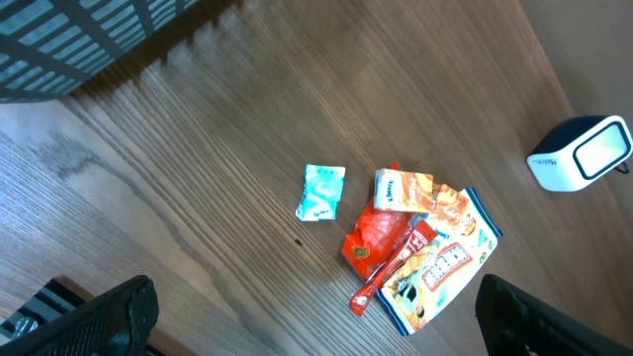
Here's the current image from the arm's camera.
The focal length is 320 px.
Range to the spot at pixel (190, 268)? 39.1 centimeters
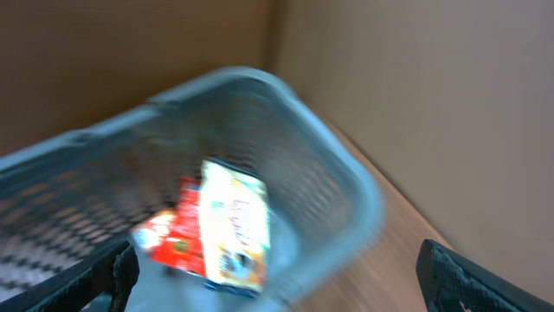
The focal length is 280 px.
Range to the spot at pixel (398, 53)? 51.8 centimeters
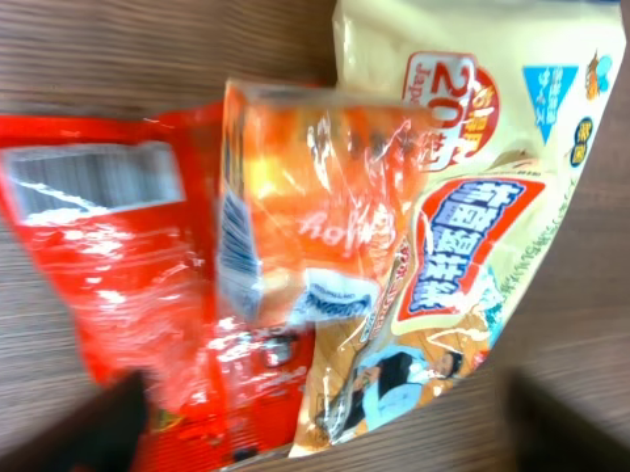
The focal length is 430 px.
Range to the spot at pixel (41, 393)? 18.5 centimeters
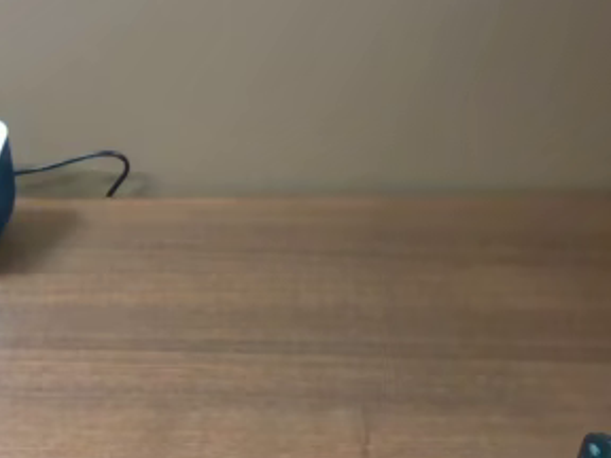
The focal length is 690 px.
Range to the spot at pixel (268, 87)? 59.7 centimeters
